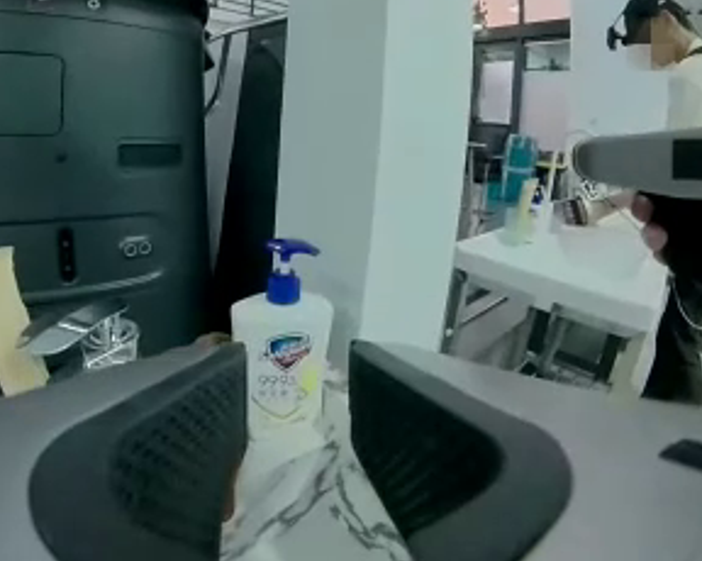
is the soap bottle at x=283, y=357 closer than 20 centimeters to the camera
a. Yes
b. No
b
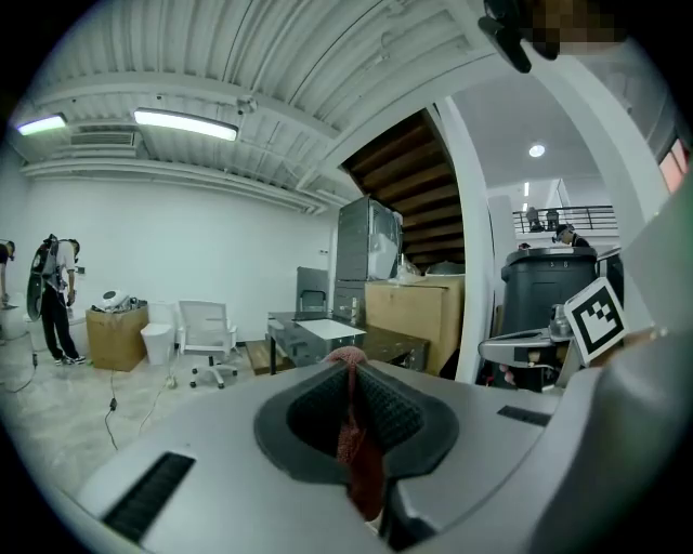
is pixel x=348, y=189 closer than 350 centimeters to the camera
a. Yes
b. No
a
